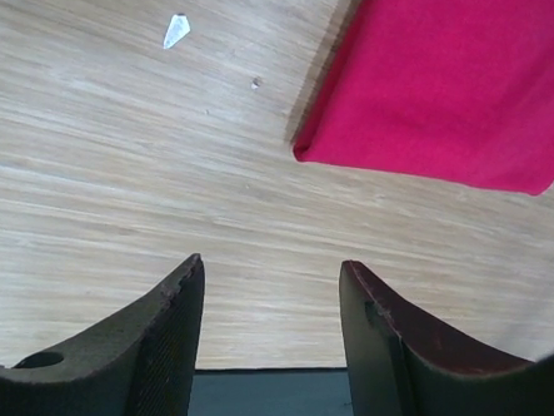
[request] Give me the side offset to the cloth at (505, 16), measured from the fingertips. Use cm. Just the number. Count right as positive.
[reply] 12.3
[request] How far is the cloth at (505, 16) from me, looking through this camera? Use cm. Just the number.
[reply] 26.2
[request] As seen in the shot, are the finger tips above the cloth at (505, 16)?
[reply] no
